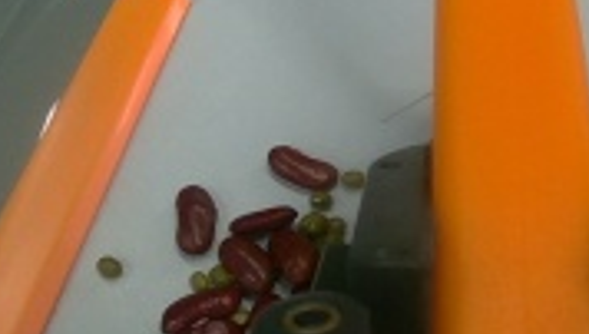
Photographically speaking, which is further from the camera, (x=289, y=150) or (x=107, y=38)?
(x=107, y=38)

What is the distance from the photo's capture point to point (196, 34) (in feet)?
0.655

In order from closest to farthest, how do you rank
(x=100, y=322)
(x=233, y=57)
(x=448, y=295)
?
(x=448, y=295) < (x=100, y=322) < (x=233, y=57)

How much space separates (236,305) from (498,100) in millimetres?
81

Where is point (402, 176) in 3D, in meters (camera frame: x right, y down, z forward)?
(0.015, 0.001, 0.098)

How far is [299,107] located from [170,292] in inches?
2.12

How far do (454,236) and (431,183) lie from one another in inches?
0.46

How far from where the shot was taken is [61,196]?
177 mm

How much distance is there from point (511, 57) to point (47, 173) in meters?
0.120

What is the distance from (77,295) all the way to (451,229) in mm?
103

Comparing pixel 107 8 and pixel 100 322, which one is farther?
pixel 107 8

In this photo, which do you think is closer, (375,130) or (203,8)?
(375,130)

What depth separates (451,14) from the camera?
0.369 feet

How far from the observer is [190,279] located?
0.163 metres

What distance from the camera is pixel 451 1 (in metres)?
0.115

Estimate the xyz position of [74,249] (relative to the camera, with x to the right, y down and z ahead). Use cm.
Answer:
(-4.7, 1.8, 17.1)

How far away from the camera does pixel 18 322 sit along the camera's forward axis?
0.534ft

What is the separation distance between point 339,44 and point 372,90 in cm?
1.8

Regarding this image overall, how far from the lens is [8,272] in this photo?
0.169 meters

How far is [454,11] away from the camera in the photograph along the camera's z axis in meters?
0.112

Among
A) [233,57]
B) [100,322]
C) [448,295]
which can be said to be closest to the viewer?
[448,295]

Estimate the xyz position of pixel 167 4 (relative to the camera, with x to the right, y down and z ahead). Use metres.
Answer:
(-0.033, -0.043, 0.203)

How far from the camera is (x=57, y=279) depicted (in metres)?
0.168
